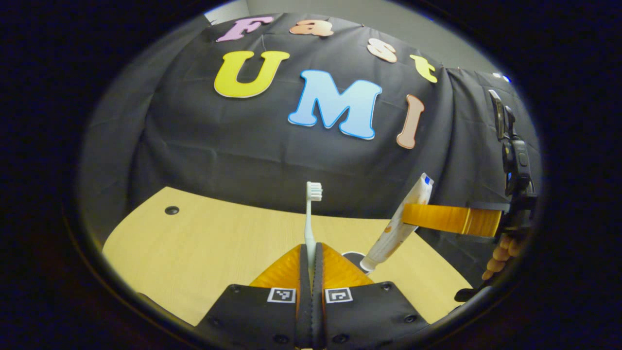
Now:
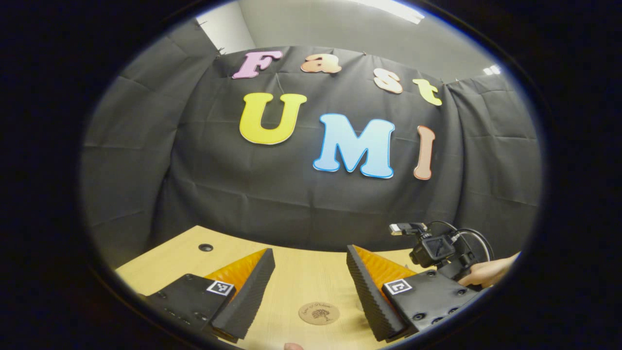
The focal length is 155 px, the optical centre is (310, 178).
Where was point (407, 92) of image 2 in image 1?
[402, 63]
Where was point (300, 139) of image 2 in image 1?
[277, 93]
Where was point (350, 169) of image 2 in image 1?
[327, 125]
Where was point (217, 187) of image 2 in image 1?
[187, 145]
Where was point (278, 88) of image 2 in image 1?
[261, 46]
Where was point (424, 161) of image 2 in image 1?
[409, 130]
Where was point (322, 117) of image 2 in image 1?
[304, 73]
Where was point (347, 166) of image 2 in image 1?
[325, 122]
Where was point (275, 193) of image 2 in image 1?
[245, 148]
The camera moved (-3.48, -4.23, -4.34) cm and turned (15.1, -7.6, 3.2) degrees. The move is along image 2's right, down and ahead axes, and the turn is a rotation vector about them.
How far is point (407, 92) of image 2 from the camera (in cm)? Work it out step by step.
Same point in image 1: (402, 63)
Lens distortion: too large to triangulate
Depth ≈ 74.0 cm
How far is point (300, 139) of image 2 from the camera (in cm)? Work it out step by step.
Same point in image 1: (277, 93)
Lens distortion: too large to triangulate
Depth ≈ 74.4 cm
